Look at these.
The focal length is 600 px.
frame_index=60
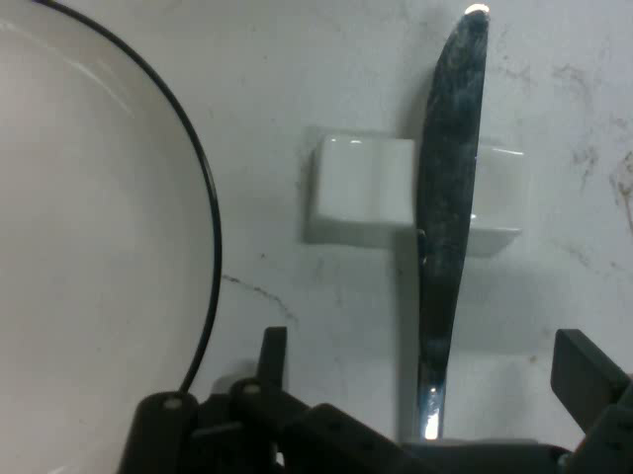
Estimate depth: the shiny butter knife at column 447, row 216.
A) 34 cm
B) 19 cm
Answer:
B)
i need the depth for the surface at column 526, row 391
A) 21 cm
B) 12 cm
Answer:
A)
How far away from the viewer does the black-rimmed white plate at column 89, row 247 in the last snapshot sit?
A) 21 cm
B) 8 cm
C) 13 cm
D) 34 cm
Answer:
A)
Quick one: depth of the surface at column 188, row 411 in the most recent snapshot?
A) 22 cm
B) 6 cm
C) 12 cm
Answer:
C)
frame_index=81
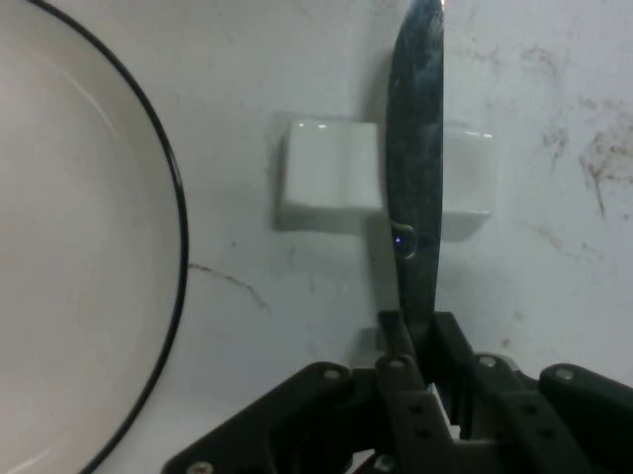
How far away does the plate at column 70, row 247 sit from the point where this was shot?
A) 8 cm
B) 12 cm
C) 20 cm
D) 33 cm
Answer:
C)
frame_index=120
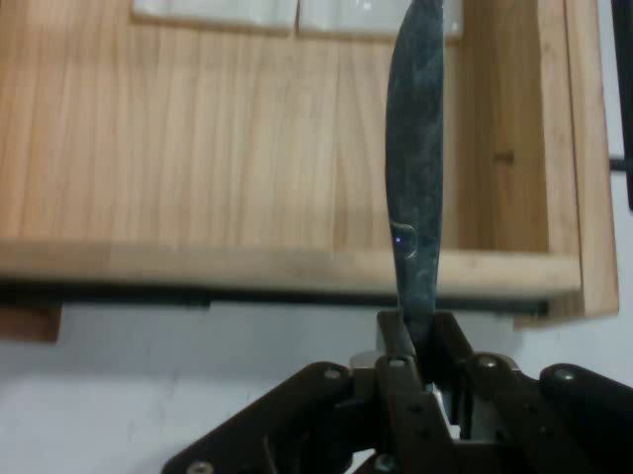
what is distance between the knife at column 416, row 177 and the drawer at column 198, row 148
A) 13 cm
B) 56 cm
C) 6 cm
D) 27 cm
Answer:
D)
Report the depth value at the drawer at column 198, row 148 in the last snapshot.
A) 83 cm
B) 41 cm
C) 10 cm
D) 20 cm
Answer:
B)
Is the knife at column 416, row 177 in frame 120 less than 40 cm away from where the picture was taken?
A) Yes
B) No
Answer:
A)
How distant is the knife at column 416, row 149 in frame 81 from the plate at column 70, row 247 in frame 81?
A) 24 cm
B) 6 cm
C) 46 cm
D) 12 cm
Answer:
D)
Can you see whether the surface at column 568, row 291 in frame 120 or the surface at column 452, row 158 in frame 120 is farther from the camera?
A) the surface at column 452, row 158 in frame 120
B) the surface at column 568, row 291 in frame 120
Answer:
A)
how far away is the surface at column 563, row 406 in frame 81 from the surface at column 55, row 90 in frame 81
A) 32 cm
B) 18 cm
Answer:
B)
